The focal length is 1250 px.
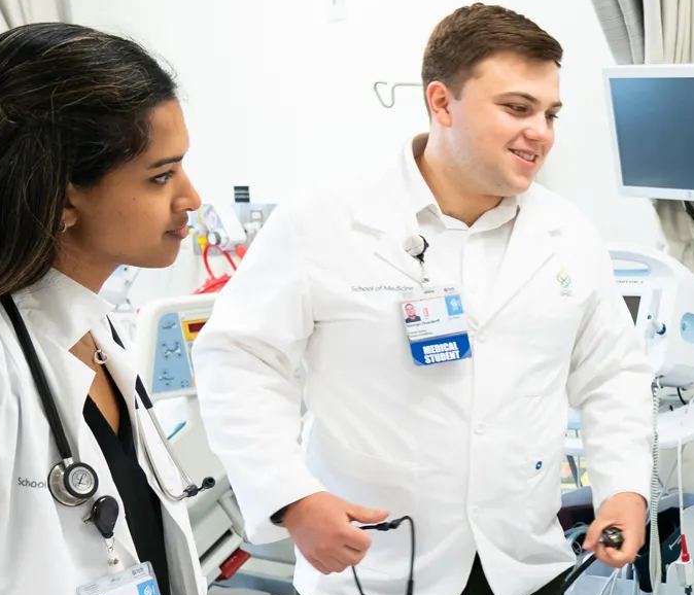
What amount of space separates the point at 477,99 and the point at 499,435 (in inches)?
20.0

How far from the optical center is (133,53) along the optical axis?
4.22ft

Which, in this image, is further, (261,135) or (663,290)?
(261,135)

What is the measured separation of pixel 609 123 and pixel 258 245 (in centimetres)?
155

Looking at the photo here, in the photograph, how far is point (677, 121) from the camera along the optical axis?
112 inches

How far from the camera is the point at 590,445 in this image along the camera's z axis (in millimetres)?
1997

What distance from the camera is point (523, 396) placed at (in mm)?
1904

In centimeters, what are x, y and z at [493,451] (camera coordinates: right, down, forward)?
(22, 23, 187)

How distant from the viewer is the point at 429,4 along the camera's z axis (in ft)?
12.2

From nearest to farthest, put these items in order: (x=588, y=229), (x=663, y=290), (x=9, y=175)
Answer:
(x=9, y=175) < (x=588, y=229) < (x=663, y=290)

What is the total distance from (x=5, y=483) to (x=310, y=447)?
2.81 feet

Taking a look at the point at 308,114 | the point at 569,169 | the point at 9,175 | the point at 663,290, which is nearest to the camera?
the point at 9,175

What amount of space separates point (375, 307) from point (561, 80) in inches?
71.5

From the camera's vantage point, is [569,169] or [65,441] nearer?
[65,441]

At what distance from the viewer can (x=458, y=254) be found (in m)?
1.95

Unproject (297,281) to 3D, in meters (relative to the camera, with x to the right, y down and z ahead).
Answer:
(-0.07, -0.02, 1.88)

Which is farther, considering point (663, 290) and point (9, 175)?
point (663, 290)

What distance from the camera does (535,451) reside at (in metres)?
1.91

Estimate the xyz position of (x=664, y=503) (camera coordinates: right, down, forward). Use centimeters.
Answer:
(69, 45, 266)

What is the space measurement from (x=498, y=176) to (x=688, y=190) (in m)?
1.14

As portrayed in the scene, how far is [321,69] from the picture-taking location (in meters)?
4.07

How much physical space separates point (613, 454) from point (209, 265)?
260 cm

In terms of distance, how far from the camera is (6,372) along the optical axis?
118cm
